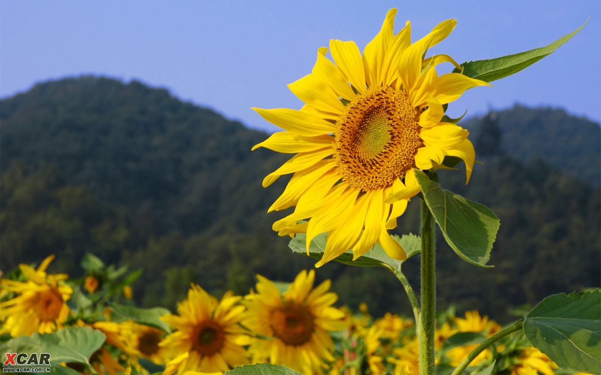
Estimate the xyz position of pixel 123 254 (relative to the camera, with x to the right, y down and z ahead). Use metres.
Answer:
(-10.66, 4.05, 33.19)

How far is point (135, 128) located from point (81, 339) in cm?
6015

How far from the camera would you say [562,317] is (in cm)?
105

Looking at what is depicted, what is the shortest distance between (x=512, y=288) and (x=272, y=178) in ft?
110

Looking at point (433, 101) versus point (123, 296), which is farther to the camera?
point (123, 296)

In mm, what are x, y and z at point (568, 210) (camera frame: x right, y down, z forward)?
(19077, 1652, 39219)

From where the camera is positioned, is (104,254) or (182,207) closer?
(104,254)

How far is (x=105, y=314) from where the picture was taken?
3.29m

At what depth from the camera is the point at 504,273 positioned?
3303cm

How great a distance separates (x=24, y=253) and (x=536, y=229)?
33.4 metres

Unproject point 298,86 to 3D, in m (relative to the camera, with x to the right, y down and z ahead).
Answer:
(0.00, -0.22, 1.19)

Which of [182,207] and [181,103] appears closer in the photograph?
[182,207]

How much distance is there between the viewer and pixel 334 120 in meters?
1.21

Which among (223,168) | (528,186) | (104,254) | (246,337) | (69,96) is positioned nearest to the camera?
(246,337)

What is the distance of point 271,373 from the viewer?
106 cm

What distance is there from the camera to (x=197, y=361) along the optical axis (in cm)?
238

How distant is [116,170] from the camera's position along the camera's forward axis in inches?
1989

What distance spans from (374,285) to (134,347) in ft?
77.6

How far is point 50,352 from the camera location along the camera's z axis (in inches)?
56.9

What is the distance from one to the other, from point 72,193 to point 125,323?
38.0 meters

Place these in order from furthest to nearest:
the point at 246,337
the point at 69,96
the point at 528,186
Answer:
the point at 69,96 → the point at 528,186 → the point at 246,337

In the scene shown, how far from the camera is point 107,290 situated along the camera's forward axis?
111 inches

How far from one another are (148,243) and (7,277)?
3241 cm
